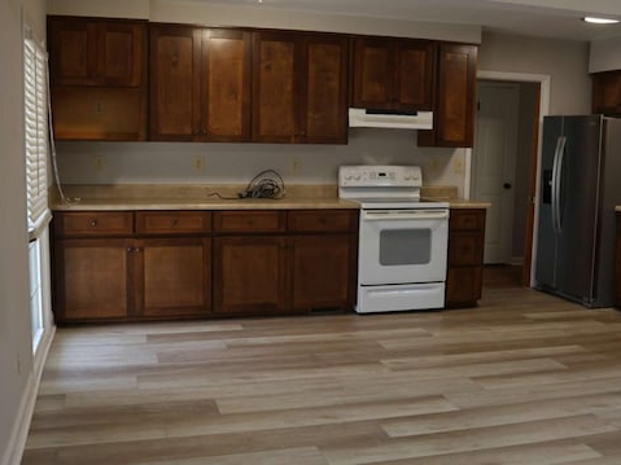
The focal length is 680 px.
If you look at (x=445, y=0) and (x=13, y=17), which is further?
(x=445, y=0)

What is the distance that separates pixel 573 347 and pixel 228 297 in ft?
8.11

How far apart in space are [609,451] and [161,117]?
12.1 ft

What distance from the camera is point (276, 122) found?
210 inches

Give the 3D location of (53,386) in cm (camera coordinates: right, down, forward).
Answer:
(-138, 83, 368)

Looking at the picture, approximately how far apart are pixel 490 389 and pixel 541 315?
195cm

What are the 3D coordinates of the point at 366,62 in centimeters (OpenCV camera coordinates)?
(45, -136, 547)

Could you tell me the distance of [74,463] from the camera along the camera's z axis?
281 cm

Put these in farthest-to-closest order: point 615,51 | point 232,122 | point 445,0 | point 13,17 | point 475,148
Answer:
point 475,148
point 615,51
point 232,122
point 445,0
point 13,17

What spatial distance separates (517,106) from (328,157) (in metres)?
2.93

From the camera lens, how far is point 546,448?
3065 millimetres

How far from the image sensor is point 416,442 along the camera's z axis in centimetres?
310

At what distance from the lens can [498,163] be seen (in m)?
7.66

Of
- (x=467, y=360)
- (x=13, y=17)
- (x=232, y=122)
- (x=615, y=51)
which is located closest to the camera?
(x=13, y=17)

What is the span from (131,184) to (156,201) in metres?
0.34

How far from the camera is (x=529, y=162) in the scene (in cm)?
755

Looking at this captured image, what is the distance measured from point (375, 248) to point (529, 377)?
1.70 m

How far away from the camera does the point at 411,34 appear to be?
5.55m

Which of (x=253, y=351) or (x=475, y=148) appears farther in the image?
(x=475, y=148)

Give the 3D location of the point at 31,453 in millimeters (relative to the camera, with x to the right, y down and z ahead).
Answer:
(-1167, 929, 2873)

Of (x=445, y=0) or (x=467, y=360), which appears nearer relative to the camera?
(x=445, y=0)

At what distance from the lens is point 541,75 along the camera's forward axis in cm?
637

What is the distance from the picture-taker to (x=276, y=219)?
5170mm
